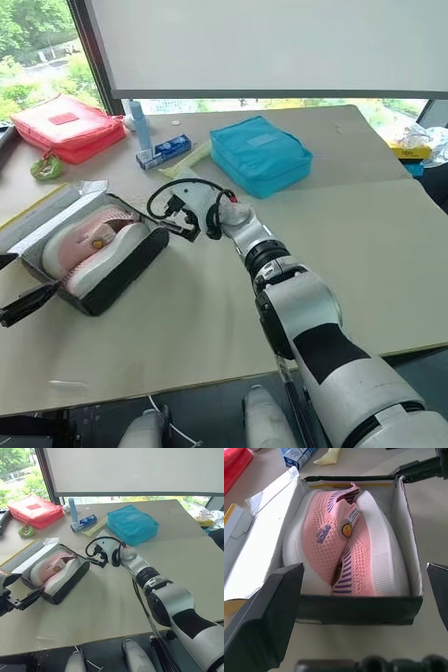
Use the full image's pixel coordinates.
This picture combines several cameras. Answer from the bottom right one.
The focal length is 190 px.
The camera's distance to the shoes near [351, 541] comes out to 0.19 m.
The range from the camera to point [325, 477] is 0.24 m.
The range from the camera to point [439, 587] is 0.09 m.
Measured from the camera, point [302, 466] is 0.41 m away.
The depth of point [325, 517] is 0.20 m.
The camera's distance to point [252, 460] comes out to 0.46 m.
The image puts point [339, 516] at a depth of 0.19 m.
